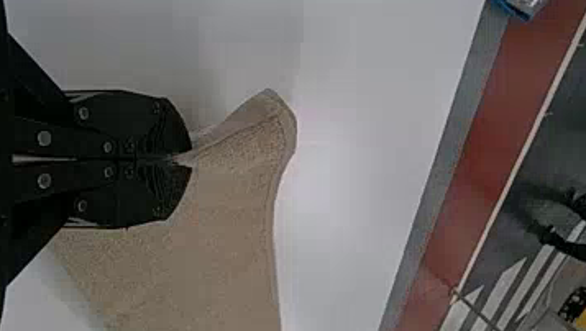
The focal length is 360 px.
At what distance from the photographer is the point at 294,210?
0.390 m

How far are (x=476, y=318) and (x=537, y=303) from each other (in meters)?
2.685

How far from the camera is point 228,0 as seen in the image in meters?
0.243

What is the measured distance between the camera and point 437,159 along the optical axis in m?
2.051

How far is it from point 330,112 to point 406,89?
98 mm

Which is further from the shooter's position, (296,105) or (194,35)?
(296,105)

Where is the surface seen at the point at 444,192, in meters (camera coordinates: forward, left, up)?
(2.292, -0.994, -0.179)

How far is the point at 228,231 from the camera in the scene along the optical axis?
35.9 centimetres

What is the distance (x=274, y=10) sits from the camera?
0.861ft

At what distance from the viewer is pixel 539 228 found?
4.005 metres

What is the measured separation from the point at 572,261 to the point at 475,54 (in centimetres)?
609.4

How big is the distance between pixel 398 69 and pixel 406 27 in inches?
1.68

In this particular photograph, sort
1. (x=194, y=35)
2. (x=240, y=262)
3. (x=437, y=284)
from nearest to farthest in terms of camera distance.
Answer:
(x=194, y=35)
(x=240, y=262)
(x=437, y=284)

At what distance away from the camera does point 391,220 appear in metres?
0.499

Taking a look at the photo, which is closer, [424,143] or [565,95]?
[424,143]

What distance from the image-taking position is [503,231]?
3.340 meters

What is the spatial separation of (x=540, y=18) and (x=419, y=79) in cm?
209.8

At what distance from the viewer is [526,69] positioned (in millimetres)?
2082

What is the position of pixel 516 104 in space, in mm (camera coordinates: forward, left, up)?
(2232, -1459, 402)

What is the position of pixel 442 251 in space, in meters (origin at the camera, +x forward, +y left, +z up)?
(2.779, -1.190, -0.687)

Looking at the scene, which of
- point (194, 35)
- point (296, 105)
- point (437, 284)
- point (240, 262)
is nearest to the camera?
point (194, 35)

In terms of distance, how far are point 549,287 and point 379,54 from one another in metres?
7.448

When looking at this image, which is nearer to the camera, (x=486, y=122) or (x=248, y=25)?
(x=248, y=25)
